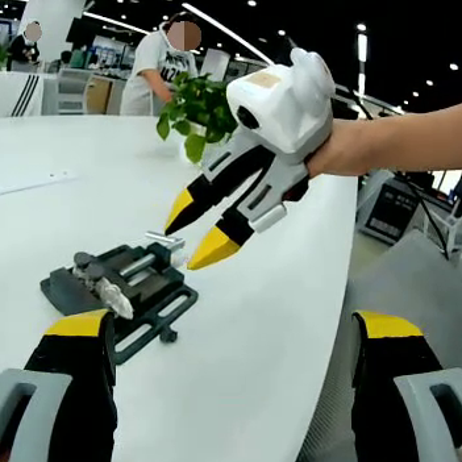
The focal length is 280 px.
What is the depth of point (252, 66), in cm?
506.5
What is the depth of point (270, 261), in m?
0.48
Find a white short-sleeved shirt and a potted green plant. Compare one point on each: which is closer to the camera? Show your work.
White short-sleeved shirt: pixel (155, 51), depth ≈ 149.1 cm
Potted green plant: pixel (196, 113), depth ≈ 78.6 cm
Comparison: 78.6 < 149.1
Closer: potted green plant
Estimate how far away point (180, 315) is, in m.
0.30
